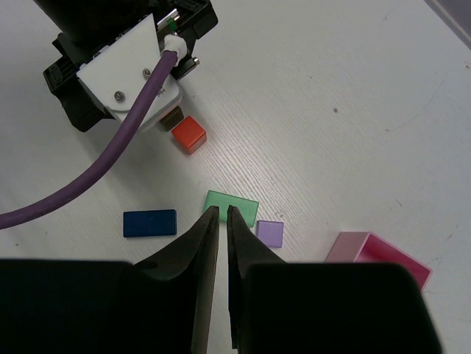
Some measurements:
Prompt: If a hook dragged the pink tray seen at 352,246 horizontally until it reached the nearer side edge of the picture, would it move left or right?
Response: Right

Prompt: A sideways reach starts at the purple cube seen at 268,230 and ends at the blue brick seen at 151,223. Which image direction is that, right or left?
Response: Left

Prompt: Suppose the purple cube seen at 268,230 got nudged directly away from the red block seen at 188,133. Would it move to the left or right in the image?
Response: Right

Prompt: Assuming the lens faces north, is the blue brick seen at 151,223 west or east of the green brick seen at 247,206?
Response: West

